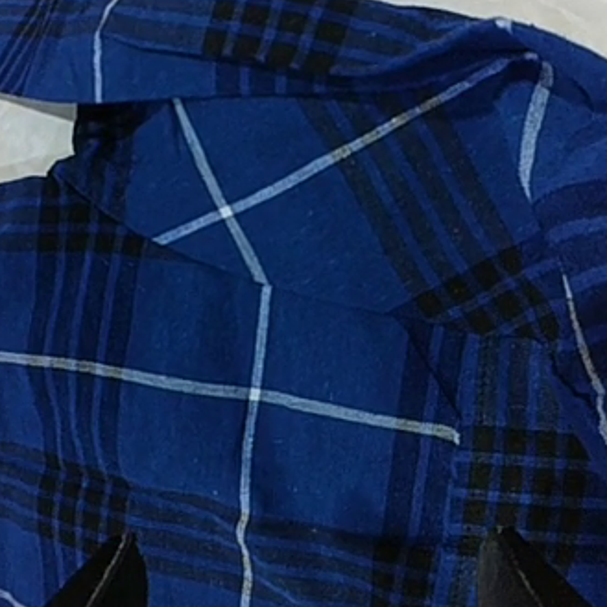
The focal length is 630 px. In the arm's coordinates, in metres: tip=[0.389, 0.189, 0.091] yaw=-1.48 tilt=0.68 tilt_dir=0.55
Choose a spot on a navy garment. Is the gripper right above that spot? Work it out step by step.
Navy garment: pixel (347, 301)
Going straight down, the gripper lands at: (403, 475)
Gap right in the image ~ -0.014 m
Gap up in the image ~ 0.049 m
Image right, in the arm's axes = (cos(yaw), sin(yaw)) = (cos(-1.48), sin(-1.48)) = (0.091, -0.996)
Image up, in the arm's axes = (-sin(yaw), cos(yaw)) = (0.996, 0.091)
Move = gap right * image right + gap up * image up = -0.014 * (0.091, -0.996) + 0.049 * (0.996, 0.091) = (0.048, 0.018) m
Target = tip + move = (0.389, 0.189) + (0.048, 0.018) = (0.437, 0.207) m
Distance to move = sqrt(0.048**2 + 0.018**2) = 0.051 m
Lined up (within 0.02 m)? 0.051 >= 0.02, so no
